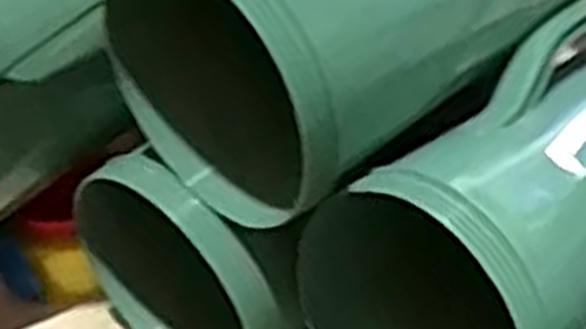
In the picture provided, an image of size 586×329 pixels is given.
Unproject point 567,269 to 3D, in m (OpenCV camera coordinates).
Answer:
(0.147, 0.057, 0.541)

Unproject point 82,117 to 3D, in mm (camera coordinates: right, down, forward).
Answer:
(-133, -30, 675)

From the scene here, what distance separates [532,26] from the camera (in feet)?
1.99

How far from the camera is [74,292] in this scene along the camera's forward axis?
761mm

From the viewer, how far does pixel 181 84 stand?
0.60 metres

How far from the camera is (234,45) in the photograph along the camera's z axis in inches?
21.87

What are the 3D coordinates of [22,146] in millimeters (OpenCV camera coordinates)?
(-171, -12, 680)

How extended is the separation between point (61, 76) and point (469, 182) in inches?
10.13

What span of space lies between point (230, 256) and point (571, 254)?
0.21 m

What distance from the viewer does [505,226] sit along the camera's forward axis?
21.28 inches

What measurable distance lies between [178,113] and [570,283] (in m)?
0.25

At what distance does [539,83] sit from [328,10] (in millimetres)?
130

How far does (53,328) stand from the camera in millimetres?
731

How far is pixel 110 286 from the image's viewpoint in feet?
2.43

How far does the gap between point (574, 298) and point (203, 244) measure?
0.22 meters

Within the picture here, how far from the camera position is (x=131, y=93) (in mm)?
566

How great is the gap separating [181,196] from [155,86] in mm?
66

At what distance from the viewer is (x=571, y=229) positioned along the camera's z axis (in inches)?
21.30
